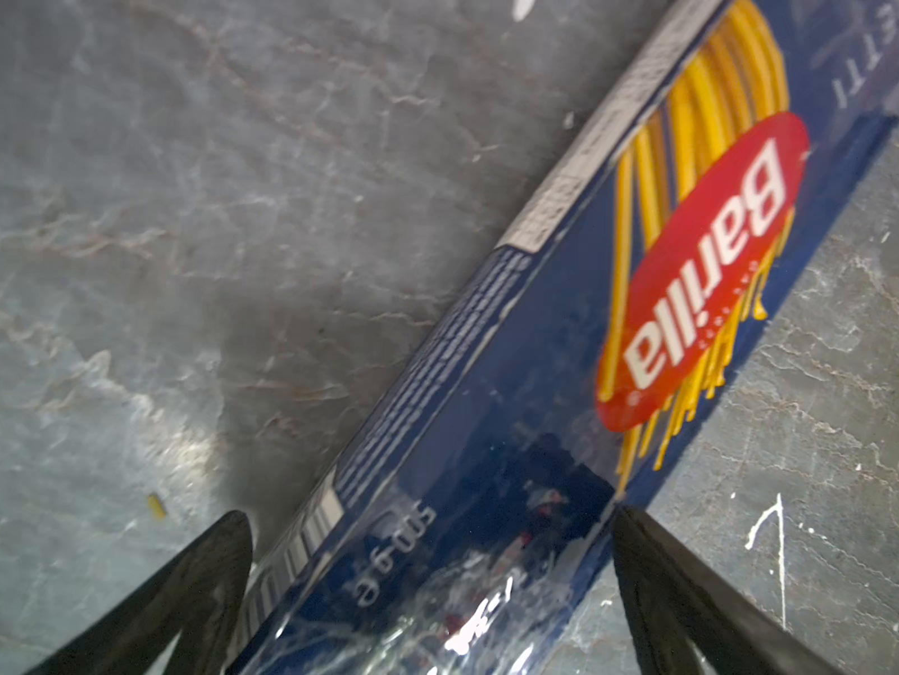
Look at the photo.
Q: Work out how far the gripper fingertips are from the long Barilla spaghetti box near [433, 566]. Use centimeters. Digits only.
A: 1.4
